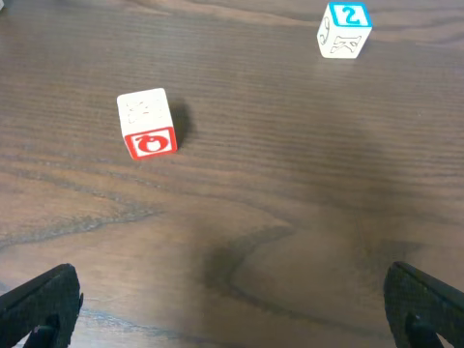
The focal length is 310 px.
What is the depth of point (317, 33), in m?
0.269
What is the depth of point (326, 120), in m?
0.227
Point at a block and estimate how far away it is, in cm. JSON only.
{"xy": [344, 29], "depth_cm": 23.2}
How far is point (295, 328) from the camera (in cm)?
16.4
